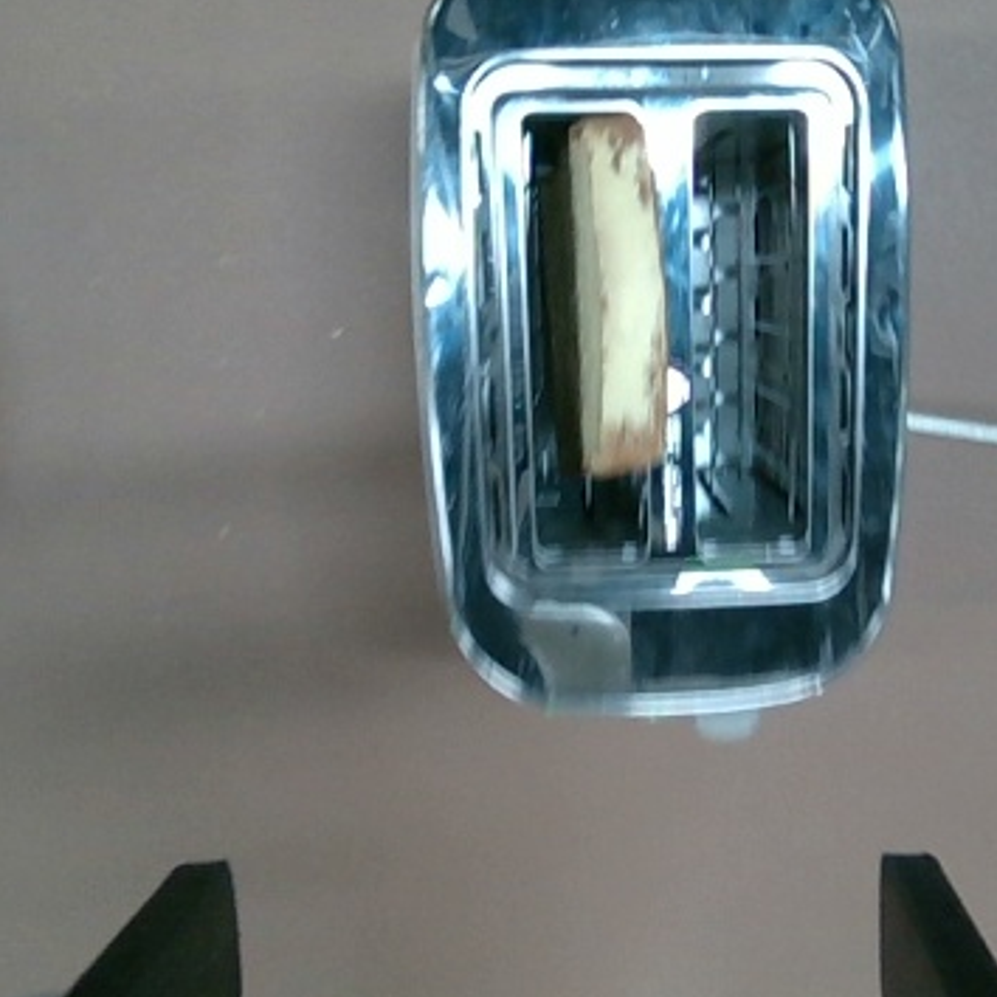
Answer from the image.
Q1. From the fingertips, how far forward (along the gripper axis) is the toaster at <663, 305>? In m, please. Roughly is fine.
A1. 0.14 m

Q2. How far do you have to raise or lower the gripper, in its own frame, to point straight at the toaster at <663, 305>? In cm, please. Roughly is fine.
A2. Up: 9 cm

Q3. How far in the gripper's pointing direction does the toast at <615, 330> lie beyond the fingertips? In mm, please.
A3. 142 mm

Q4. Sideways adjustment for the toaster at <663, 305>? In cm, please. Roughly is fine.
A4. Right: 2 cm

